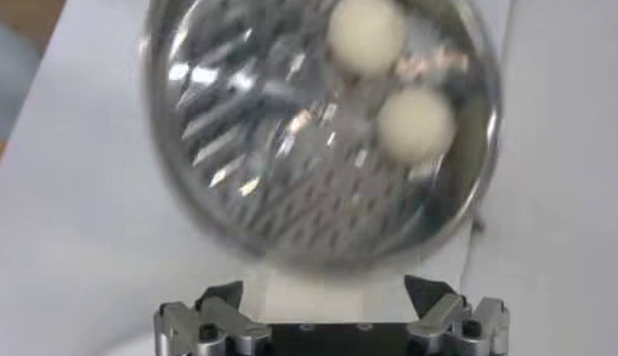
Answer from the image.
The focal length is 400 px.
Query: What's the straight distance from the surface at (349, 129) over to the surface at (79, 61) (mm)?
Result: 326 millimeters
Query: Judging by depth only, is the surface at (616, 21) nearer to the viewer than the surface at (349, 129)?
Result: no
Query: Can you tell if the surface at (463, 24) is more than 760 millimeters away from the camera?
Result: no
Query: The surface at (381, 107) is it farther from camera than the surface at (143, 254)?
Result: no
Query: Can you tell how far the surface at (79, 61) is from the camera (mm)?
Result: 457 millimeters
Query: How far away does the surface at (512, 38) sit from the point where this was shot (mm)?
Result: 657 millimeters
